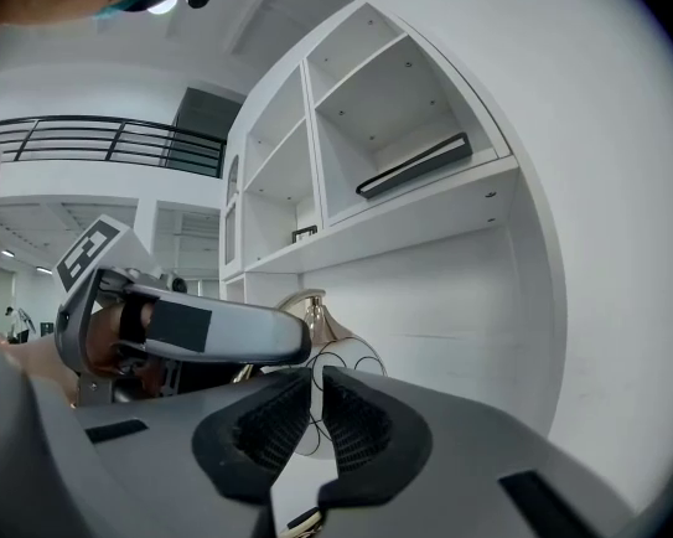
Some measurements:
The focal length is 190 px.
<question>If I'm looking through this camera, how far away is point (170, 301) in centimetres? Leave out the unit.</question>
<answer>6.6</answer>
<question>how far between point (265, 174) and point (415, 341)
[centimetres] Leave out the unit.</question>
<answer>68.6</answer>
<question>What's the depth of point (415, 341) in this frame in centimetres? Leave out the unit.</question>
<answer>44.2</answer>
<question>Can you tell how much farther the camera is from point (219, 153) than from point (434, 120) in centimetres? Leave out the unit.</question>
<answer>192.5</answer>
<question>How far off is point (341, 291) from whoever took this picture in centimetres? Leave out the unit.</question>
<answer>62.2</answer>
